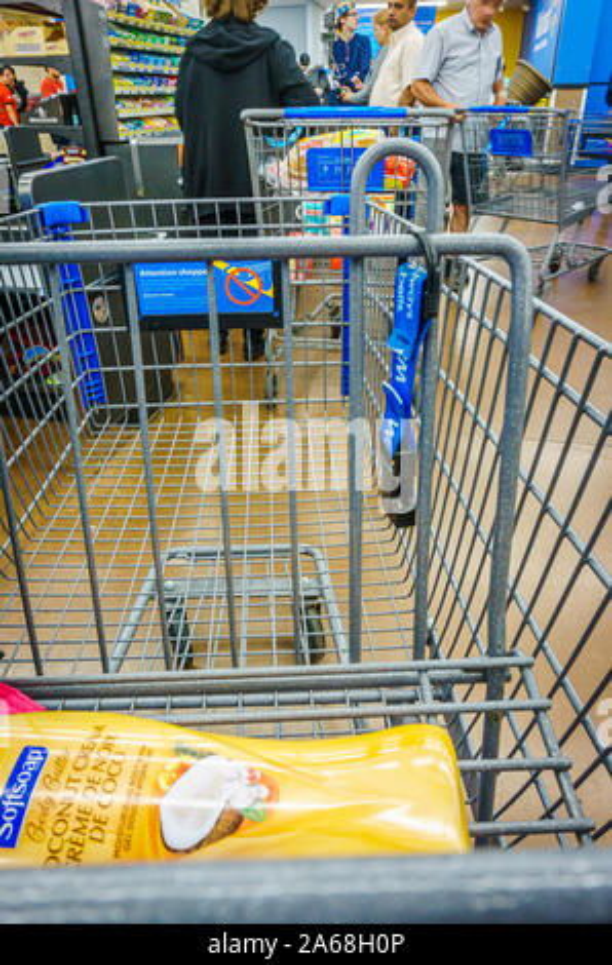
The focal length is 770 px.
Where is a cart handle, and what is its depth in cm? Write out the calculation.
Position in the image: (362, 113)
Edge pixels: (282, 113), (452, 113)
Size in pixels = 452 - 282 = 170 px
Actual size ≈ 45.6 cm
Depth = focal length × actual size / size in pixels = 770 × 45.6 / 170 = 206.5 cm
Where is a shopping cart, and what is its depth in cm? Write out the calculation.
Position in the image: (325, 191)
Edge pixels: (272, 399), (356, 109)
Size in pixels = √((356 - 272)² + (399 - 109)²) = 302 px
Actual size ≈ 89.9 cm
Depth = focal length × actual size / size in pixels = 770 × 89.9 / 302 = 229.2 cm
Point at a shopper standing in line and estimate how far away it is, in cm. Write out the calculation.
Position in the image: (374, 62)
Edge pixels: (356, 103), (387, 11)
Size in pixels = √((387 - 356)² + (103 - 11)²) = 97 px
Actual size ≈ 52.4 cm
Depth = focal length × actual size / size in pixels = 770 × 52.4 / 97 = 416.0 cm
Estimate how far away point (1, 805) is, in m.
0.903
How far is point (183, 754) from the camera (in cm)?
94.2
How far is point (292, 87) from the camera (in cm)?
255.1
